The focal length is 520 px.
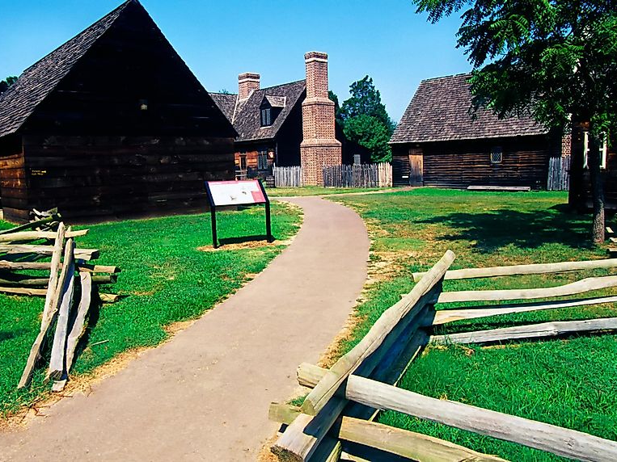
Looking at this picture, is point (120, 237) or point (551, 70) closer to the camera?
point (551, 70)

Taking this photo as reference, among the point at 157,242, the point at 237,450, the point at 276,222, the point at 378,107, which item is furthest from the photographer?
the point at 378,107

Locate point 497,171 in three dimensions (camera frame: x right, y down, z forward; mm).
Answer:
(11188, -3514, 30655)

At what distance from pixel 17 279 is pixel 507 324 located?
8.15m

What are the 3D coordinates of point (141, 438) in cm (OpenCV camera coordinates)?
(-128, 160, 398)

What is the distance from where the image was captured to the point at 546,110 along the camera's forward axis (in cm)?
964

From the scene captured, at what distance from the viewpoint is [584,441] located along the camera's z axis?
8.57 ft

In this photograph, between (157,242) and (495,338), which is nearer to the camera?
(495,338)

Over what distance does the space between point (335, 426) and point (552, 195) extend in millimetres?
25050

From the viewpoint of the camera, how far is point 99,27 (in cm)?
1909

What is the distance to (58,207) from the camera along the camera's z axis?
55.7ft

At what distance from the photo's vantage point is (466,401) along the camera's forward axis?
4.37 metres

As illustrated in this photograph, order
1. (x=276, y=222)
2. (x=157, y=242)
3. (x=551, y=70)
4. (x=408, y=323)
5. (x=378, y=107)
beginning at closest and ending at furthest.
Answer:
(x=408, y=323) → (x=551, y=70) → (x=157, y=242) → (x=276, y=222) → (x=378, y=107)

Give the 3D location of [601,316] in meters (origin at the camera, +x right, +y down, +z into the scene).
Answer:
(3.70, 1.08, 6.56)

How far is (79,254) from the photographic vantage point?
8008mm

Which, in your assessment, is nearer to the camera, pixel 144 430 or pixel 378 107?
pixel 144 430

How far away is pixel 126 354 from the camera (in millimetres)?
5707

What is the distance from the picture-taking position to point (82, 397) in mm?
4703

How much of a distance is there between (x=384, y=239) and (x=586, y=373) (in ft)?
26.7

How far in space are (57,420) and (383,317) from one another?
9.30 feet

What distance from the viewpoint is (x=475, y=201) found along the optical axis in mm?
23265

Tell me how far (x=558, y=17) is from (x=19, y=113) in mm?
16250

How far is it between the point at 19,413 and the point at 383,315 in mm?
3228
